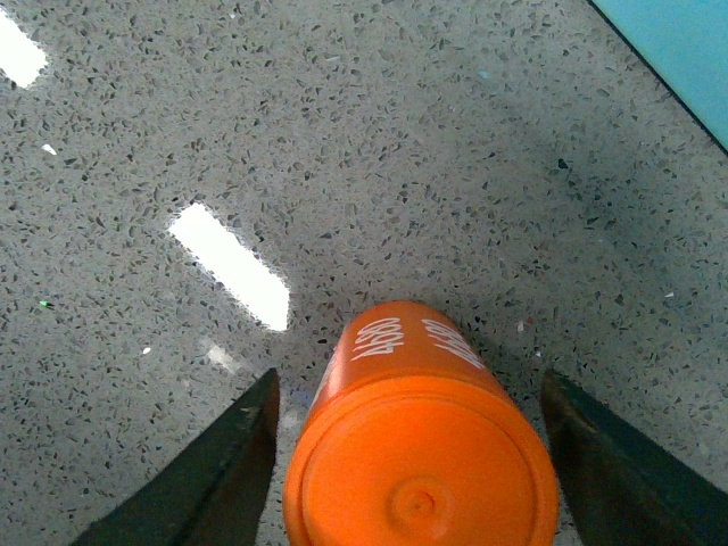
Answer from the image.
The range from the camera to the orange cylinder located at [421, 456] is seven centimetres.
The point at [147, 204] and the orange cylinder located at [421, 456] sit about twelve centimetres from each other.
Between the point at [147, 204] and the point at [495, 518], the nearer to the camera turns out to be the point at [495, 518].
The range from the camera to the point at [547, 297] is fifteen centimetres.
